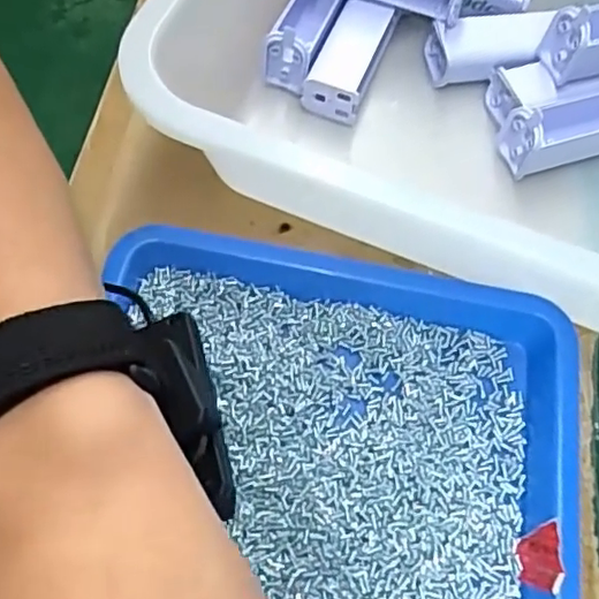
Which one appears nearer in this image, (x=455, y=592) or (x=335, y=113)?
(x=455, y=592)

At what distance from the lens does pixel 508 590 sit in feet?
0.931

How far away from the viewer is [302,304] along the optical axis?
0.333 metres

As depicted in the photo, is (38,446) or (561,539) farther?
(561,539)

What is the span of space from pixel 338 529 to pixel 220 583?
0.132 meters

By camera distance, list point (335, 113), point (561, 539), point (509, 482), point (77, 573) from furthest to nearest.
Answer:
1. point (335, 113)
2. point (509, 482)
3. point (561, 539)
4. point (77, 573)

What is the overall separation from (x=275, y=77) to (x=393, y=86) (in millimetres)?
70

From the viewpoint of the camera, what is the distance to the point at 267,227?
1.184 ft

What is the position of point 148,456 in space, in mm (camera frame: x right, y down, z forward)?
(-37, 38, 166)

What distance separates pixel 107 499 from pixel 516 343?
231 millimetres

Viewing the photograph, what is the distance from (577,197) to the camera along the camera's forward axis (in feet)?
1.249

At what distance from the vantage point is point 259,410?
1.002 feet

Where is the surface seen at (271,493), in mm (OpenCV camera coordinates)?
(-12, 82, 289)

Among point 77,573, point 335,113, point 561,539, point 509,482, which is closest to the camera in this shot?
point 77,573

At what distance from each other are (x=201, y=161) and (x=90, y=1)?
49.57 inches

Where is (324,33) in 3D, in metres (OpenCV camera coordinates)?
(0.014, -0.150, 0.385)

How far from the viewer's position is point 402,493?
0.966 feet

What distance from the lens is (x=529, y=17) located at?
40.0 centimetres

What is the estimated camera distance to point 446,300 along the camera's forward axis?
0.326 m

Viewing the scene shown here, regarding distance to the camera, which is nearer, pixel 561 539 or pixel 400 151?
pixel 561 539

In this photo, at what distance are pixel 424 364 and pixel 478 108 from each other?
0.169m

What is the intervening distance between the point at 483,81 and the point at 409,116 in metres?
0.047

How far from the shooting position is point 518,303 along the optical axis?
1.052ft
